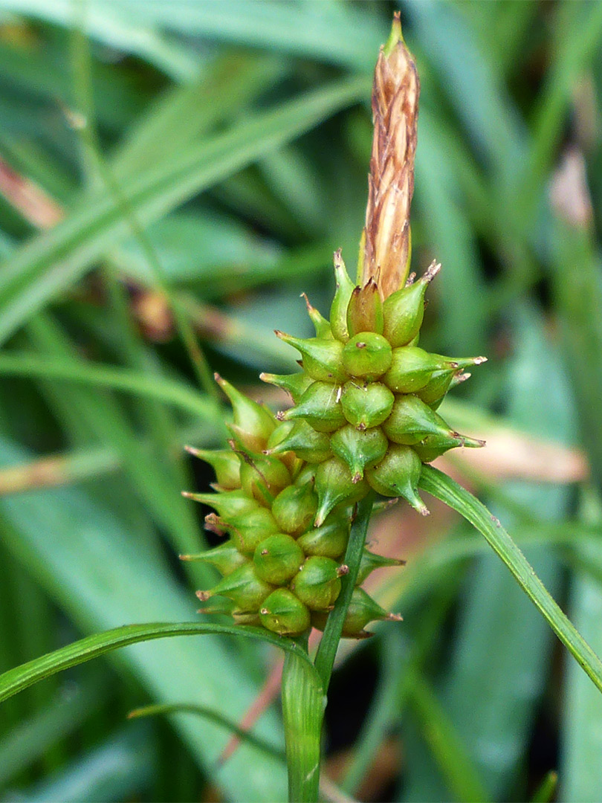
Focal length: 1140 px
Measured from the camera, the green stem at (x=345, y=594) is 4 centimeters away.
The individual green fruit at (x=340, y=300) has a depth from the camera of 4 centimeters.
Measured from the camera, the narrow grass blade at (x=206, y=715) is 5 centimeters away.
The narrow grass blade at (x=206, y=715) and the dried brown spike at (x=391, y=163) are 3 centimeters apart.
Looking through the camera, the green flower stalk at (x=340, y=410) is about 4 centimeters away.
Going straight from the green stem at (x=345, y=594) to the individual green fruit at (x=340, y=300) covers 1 centimeter.
Relative to the camera, the dried brown spike sits at a depth of 4 centimeters.
